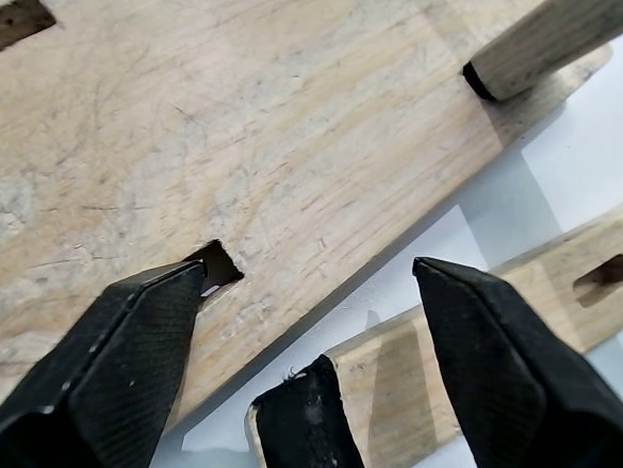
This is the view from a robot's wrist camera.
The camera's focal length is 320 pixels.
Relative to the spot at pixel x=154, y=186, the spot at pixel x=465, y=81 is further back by 25 mm.
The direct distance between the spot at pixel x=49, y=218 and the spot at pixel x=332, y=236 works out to 83 mm.
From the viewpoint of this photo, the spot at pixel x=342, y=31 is 119 mm away.
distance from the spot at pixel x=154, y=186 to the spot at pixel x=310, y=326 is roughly 71 mm
